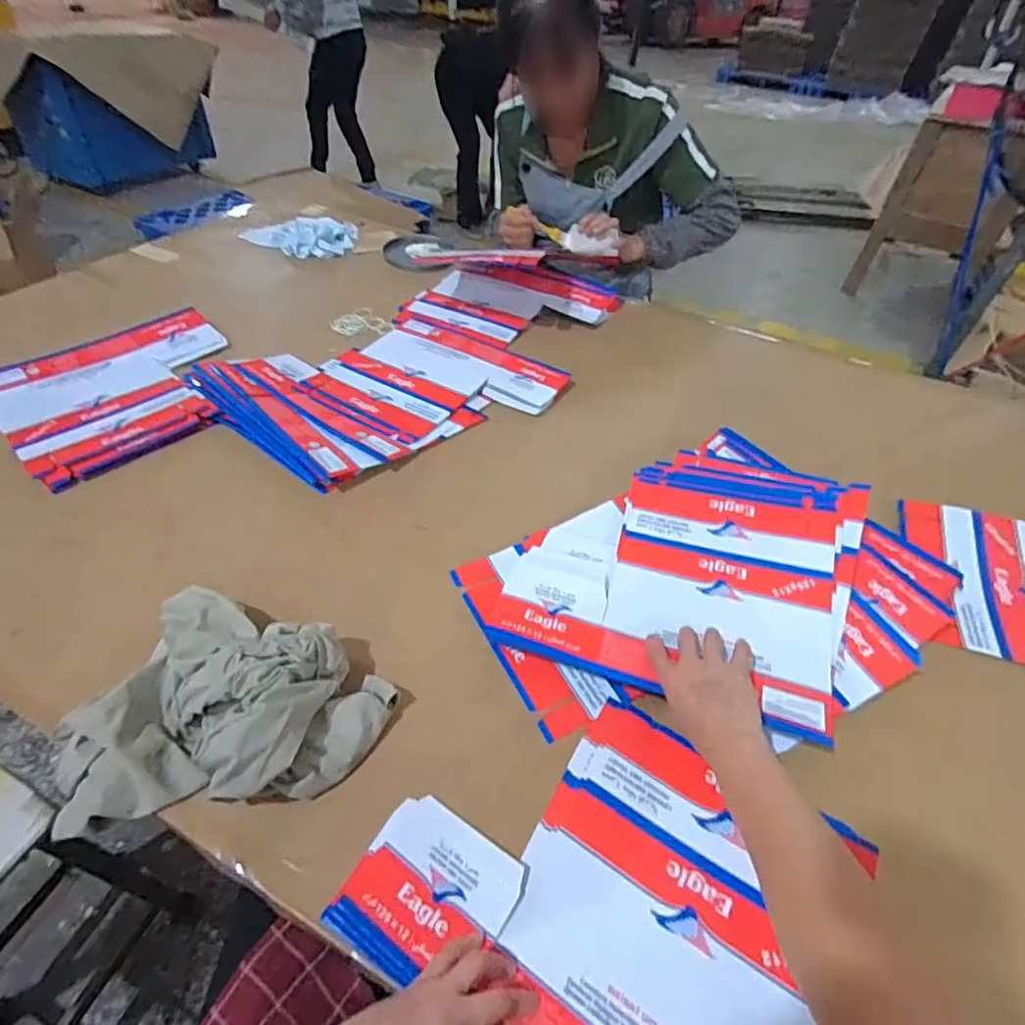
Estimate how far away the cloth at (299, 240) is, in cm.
136.8
